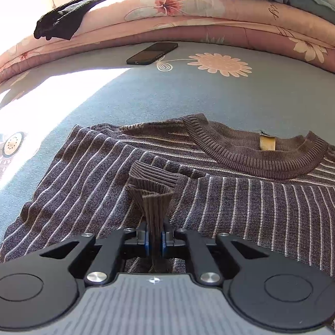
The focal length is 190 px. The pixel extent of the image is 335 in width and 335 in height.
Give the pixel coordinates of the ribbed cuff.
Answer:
(154, 203)

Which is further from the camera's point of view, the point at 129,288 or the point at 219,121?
the point at 219,121

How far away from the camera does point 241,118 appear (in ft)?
0.835

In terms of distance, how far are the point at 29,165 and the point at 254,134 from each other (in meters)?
0.322

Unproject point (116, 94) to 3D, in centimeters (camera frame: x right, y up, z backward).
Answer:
(-9.0, 13.2, -32.0)

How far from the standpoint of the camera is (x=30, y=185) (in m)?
0.209

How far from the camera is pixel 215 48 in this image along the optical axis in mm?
457

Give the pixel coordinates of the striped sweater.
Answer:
[250,206]

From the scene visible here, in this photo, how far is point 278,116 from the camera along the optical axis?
10.12 inches

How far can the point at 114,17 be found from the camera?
46.2 centimetres

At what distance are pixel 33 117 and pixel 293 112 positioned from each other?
489 millimetres

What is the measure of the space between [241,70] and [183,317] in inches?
17.25

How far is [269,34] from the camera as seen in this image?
1.385 ft

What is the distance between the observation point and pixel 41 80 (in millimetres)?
462

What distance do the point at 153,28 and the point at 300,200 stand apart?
1.960 feet

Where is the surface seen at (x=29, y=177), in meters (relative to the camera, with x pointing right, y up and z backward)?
(-0.192, -0.013, -0.217)

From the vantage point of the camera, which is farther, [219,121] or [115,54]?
[115,54]

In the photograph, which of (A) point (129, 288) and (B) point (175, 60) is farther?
(B) point (175, 60)

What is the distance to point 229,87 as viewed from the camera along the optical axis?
0.312m
